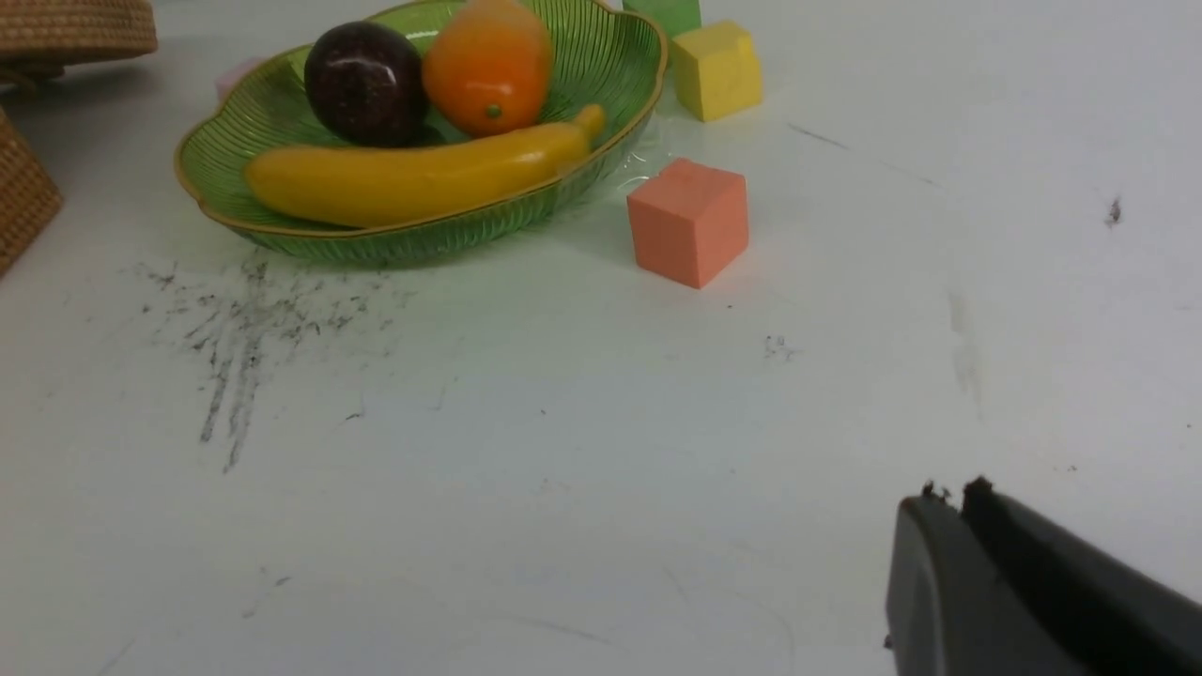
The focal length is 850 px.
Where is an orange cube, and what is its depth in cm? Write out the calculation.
Location: (688, 222)
Opposite edges: (628, 205), (748, 240)
Apparent size = √((748 - 628)² + (240 - 205)²) = 125 px
Real size ≈ 5.3 cm
Distance = focal length × real size / apparent size = 850 × 5.3 / 125 = 36.0 cm
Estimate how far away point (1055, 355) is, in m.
0.293
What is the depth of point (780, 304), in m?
0.334
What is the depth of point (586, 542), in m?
0.268
